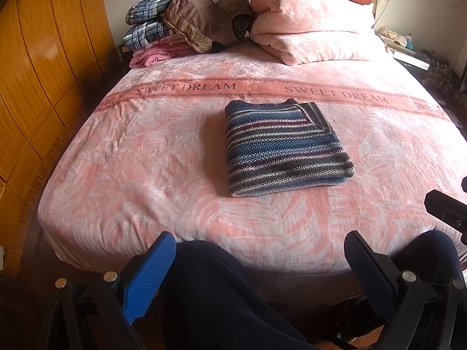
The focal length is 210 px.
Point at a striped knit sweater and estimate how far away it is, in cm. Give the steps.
Position in the image: (286, 148)
Edges: (226, 150), (338, 138)
Span in pixels = √((338 − 226)² + (150 − 138)²) = 113 px
Physical span ≈ 25.5 cm
Depth = focal length × physical span / span in pixels = 210 × 25.5 / 113 = 47.4 cm
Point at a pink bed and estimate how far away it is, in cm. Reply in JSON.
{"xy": [141, 165], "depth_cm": 48.1}
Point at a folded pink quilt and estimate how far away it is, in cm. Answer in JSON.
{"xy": [312, 24], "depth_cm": 68.7}
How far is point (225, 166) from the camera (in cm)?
47.5
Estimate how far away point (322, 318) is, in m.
0.674
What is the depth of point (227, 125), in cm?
49.5
